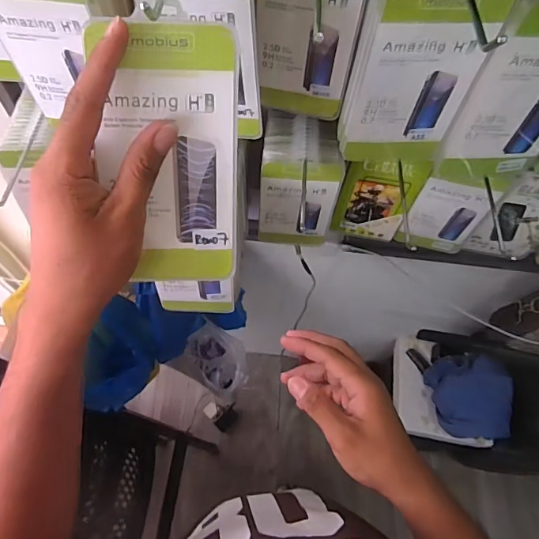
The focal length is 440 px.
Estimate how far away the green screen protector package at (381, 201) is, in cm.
56.0
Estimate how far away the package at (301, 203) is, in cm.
54.4
